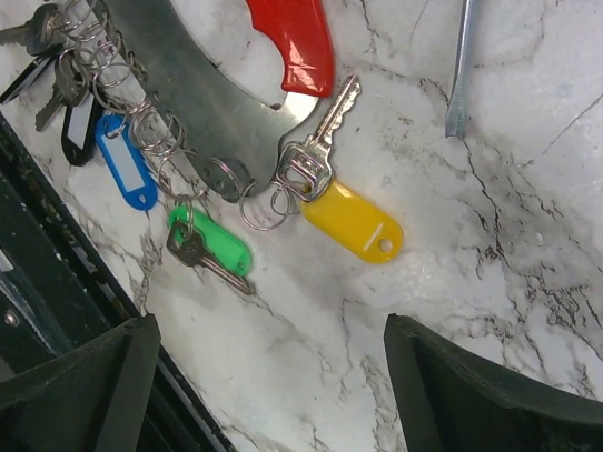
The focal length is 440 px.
- Is the yellow tag near (x=347, y=217)'s center x pixel coordinate less than the green tag near (x=231, y=252)'s?
1) yes
2) no
- 2
- Going sideways from the left border of the picture to the yellow tag near (x=347, y=217), would the path cross the green tag near (x=231, y=252)'s horizontal position?
1) no
2) yes
- 2
